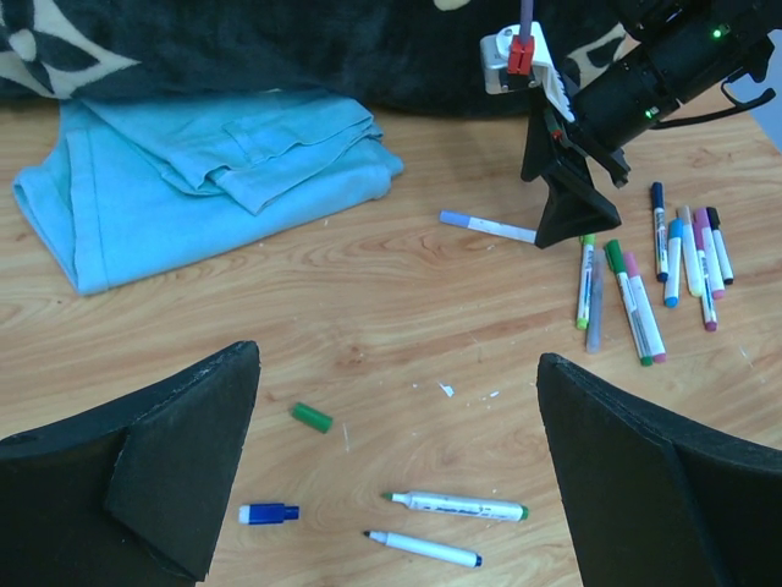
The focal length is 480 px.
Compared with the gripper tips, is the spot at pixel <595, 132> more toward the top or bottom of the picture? top
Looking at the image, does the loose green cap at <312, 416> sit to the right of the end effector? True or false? false
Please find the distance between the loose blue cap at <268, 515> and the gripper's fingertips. approx. 0.231 metres
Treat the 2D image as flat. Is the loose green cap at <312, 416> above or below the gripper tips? below
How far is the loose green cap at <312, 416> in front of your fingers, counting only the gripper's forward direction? approx. 0.080 metres
